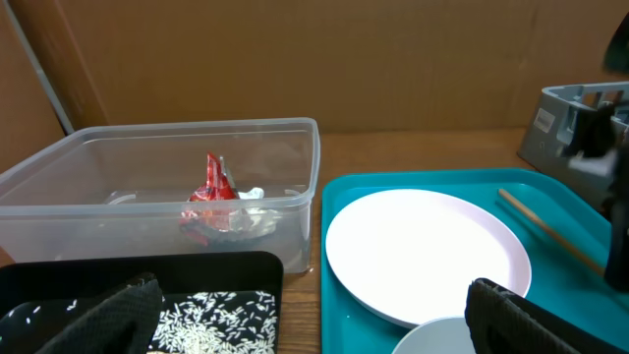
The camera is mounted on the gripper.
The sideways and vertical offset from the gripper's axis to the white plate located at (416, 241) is 11 centimeters right and 14 centimeters down.
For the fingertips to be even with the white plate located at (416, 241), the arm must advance 20 centimeters.
